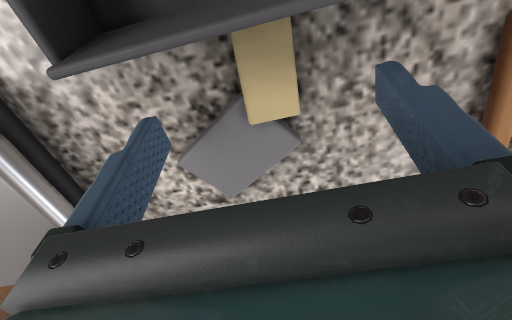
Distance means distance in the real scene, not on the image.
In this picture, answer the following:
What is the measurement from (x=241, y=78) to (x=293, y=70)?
0.090 ft

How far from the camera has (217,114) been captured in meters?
0.18

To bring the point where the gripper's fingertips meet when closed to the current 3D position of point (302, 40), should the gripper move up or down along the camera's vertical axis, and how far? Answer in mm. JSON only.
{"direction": "up", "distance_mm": 36}

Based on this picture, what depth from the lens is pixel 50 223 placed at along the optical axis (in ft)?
0.64

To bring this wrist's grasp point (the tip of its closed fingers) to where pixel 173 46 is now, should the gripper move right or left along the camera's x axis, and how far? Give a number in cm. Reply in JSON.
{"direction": "left", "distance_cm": 3.4}

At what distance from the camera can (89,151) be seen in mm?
201

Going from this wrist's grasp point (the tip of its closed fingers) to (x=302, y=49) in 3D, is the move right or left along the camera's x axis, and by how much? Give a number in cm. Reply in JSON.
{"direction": "right", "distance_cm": 2.1}

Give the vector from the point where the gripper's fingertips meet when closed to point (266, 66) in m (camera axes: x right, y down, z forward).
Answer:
(0.002, -0.021, -0.001)

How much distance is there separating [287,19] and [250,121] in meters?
0.06

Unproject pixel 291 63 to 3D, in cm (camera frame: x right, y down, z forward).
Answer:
(1.8, -5.0, 15.0)

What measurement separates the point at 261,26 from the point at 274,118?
48 millimetres

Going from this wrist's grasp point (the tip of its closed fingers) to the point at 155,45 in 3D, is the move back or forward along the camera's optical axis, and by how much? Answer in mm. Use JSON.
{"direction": "back", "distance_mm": 45}

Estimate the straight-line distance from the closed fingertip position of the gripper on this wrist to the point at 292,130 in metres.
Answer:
0.04

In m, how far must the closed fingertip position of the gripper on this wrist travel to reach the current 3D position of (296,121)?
0.04

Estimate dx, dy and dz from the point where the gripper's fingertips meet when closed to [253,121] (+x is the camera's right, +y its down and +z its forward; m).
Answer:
(-0.005, 0.005, 0.014)

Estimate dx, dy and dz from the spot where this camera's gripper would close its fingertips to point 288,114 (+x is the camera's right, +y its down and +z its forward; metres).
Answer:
(0.015, 0.001, 0.014)

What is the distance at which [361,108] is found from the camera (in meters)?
0.18

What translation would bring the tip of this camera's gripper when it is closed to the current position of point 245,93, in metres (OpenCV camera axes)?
(-0.009, -0.009, 0.005)

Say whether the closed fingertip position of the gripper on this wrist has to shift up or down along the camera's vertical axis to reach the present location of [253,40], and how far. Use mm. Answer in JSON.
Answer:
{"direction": "up", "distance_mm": 32}

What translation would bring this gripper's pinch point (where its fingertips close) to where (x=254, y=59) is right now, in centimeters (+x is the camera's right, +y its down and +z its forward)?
(-0.4, -2.4, -0.3)
